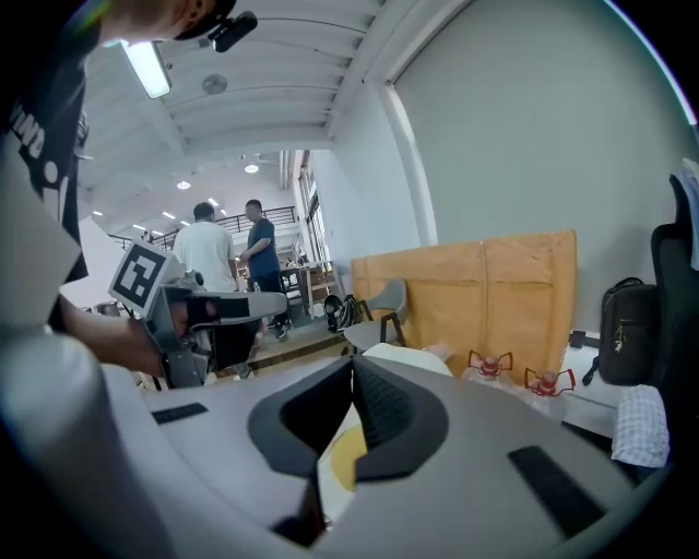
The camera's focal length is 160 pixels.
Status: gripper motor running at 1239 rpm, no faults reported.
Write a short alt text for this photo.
A wide-angle view past a gripper's jaws shows people standing in a bright indoor workspace with a large tan panel leaning against the wall.
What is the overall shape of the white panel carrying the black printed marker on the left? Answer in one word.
Square
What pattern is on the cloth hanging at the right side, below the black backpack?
It has a light checked pattern.
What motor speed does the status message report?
The status message reports a motor speed of 1239 rpm.
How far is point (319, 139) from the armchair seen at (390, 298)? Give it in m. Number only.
2.28
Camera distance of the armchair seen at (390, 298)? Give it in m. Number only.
1.36
